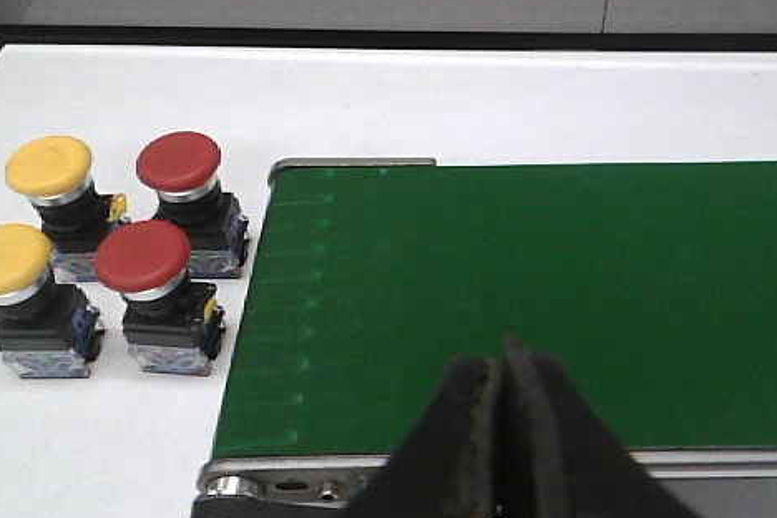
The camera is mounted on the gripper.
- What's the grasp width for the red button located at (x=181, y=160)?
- 0.037 metres
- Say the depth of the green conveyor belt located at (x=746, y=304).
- 0.338 metres
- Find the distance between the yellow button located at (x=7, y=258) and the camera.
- 0.340 metres
